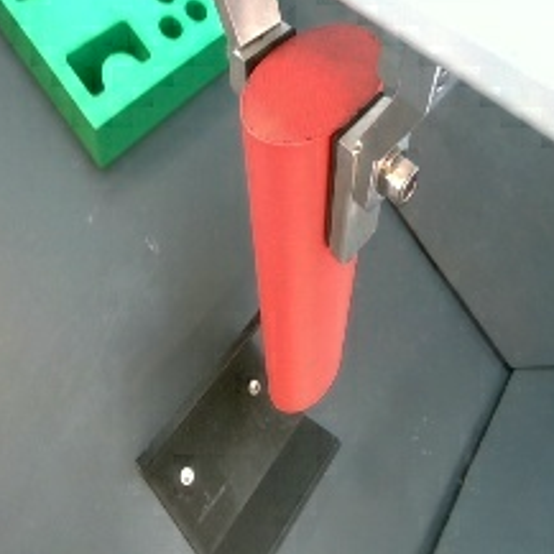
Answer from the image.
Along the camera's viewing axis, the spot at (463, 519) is 36.3 centimeters out.
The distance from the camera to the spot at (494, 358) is 44.2 centimeters.
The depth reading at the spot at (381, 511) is 36.0 centimeters.
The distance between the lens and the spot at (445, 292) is 44.6 centimeters.
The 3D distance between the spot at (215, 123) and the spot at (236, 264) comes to 11.8 centimeters.
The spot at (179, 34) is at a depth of 38.3 centimeters.
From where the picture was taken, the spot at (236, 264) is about 38.1 centimeters away.
